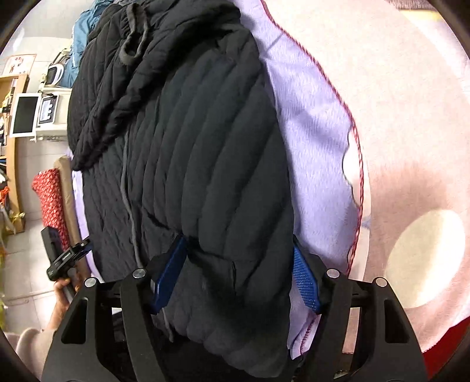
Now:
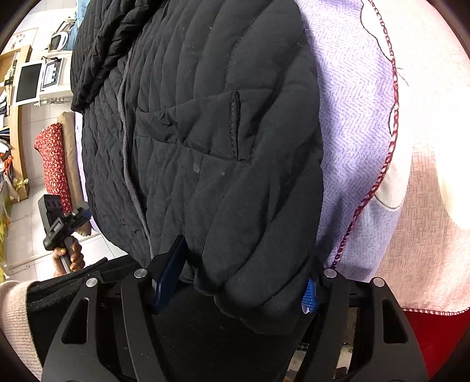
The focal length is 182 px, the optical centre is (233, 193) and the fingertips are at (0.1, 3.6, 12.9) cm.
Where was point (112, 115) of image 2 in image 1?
[116, 202]
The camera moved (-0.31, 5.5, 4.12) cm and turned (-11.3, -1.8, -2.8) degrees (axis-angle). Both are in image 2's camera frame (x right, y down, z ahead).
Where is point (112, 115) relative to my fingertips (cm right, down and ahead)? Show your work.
In image 1: (116, 202)
Lens distortion: too large to triangulate
Depth by eye ≈ 19.3 cm
Right of the camera ≈ -16.9 cm
Down from the camera ≈ -10.8 cm
From the fingertips = (right, down, depth) - fingertips = (-16.9, -10.8, 19.3) - (0.1, 3.6, 12.9) = (-17.0, -14.4, 6.4) cm
Between the fingers? no
